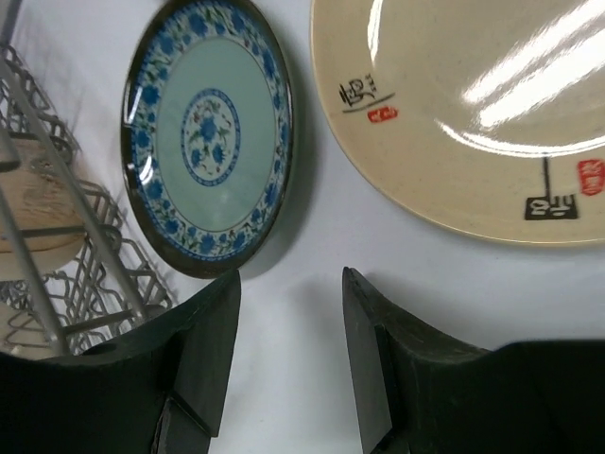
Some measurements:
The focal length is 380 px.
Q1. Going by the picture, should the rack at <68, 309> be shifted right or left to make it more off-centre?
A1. left

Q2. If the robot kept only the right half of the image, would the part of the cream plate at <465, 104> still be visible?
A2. yes

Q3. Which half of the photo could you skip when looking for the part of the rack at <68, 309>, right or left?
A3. right

